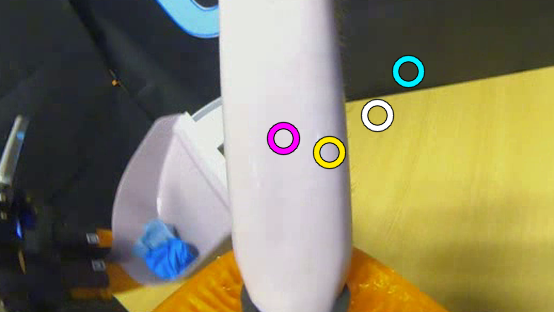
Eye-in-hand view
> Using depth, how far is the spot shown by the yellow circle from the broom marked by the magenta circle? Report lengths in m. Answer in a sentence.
From the spot shown by the yellow circle to the broom marked by the magenta circle it is 0.014 meters.
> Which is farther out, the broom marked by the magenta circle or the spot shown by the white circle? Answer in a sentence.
Between the broom marked by the magenta circle and the spot shown by the white circle, the one lying at greater depth is the spot shown by the white circle.
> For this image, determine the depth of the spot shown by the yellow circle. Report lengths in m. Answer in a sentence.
The camera is separated from the spot shown by the yellow circle by 0.095 meters.
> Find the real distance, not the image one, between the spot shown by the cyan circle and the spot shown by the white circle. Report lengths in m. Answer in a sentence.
Going straight from the spot shown by the cyan circle to the spot shown by the white circle covers 0.112 meters.
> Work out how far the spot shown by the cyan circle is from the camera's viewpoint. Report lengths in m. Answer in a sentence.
The camera's distance to the spot shown by the cyan circle comes out to 0.571 meters.
